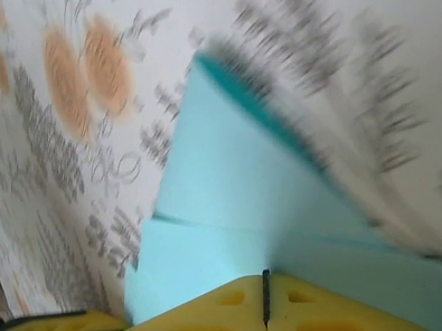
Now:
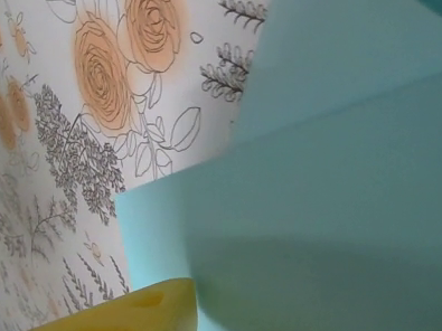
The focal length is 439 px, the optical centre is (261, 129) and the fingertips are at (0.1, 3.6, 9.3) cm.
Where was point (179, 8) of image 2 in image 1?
[125, 74]
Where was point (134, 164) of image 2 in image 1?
[91, 171]
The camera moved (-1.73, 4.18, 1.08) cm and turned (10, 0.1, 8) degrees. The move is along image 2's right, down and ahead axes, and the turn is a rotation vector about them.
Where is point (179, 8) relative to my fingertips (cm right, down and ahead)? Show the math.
In image 1: (125, 74)
Lens distortion: small
Without the rotation = (125, 74) rotated by (-10, -0.1, -8) degrees = (124, 170)
Disparity in y = 170 - 8 = 162 px
Pixels from centre = 170 - 129 = 41 px
Depth = (focal length * move down - pixels from centre * move ahead) / disparity = (439 * 4.18 - 41 * 1.08) / 162 = (1835.02 - 44.28) / 162 = 1790.74 / 162 = 11.1 cm
Right of the camera = (x - centre x) * depth / focal length = (179 - 261) * 11.1 / 439 = -2.1 cm
Down from the camera = (y - centre y) * depth / focal length = (8 - 129) * 11.1 / 439 = -3.1 cm
Offset = (right, down, depth) - fingertips = (-2.1, -3.1, 11.1) - (0.1, 3.6, 9.3) = (-2.2, -6.7, 1.8) cm
Between the fingers? no
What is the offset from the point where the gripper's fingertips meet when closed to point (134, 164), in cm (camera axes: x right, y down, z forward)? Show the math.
In image 1: (91, 171)
Lens distortion: small
Without the rotation = (91, 171) rotated by (-10, -0.1, -8) degrees = (97, 275)
Disparity in y = 275 - 164 = 111 px
Pixels from centre = 275 - 129 = 146 px
Depth = (focal length * move down - pixels from centre * move ahead) / disparity = (439 * 4.18 - 146 * 1.08) / 111 = (1835.02 - 157.68) / 111 = 1677.34 / 111 = 15.1 cm
Right of the camera = (x - centre x) * depth / focal length = (134 - 261) * 15.1 / 439 = -4.4 cm
Down from the camera = (y - centre y) * depth / focal length = (164 - 129) * 15.1 / 439 = 1.2 cm
Offset = (right, down, depth) - fingertips = (-4.4, 1.2, 15.1) - (0.1, 3.6, 9.3) = (-4.5, -2.4, 5.8) cm
Between the fingers? no
